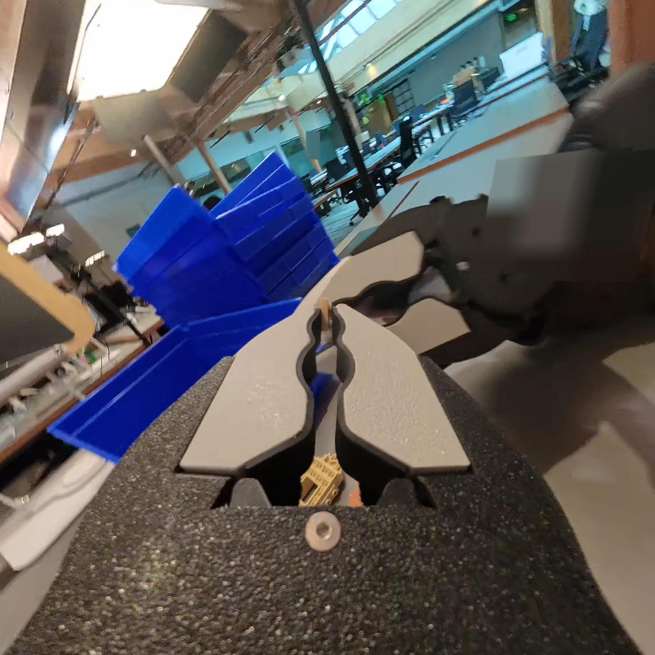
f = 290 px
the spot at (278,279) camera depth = 0.417 meters
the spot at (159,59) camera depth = 0.596 meters
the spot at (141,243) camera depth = 0.432 meters
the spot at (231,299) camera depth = 0.427 meters
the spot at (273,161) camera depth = 0.496 meters
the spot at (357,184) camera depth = 3.845 meters
